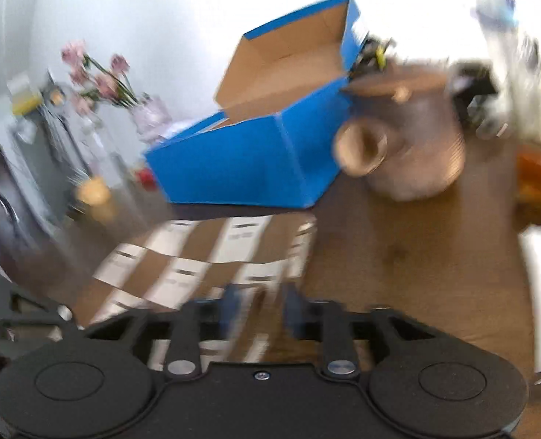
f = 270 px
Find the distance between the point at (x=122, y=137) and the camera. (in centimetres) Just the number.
97.3
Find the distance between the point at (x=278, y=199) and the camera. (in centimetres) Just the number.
28.5
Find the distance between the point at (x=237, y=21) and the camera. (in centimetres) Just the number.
56.8
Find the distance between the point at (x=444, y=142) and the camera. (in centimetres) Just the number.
18.2
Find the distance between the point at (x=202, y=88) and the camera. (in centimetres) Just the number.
77.5
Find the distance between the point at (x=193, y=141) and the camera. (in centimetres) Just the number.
30.8
